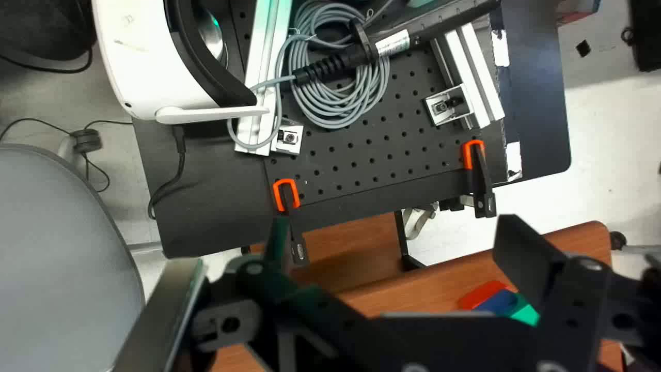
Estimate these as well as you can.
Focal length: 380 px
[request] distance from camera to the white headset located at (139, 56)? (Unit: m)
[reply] 0.301 meters
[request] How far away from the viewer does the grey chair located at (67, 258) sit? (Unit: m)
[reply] 0.666 meters
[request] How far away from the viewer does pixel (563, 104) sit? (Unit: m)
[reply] 0.582 meters
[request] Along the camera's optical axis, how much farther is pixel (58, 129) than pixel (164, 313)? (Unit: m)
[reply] 1.016 meters
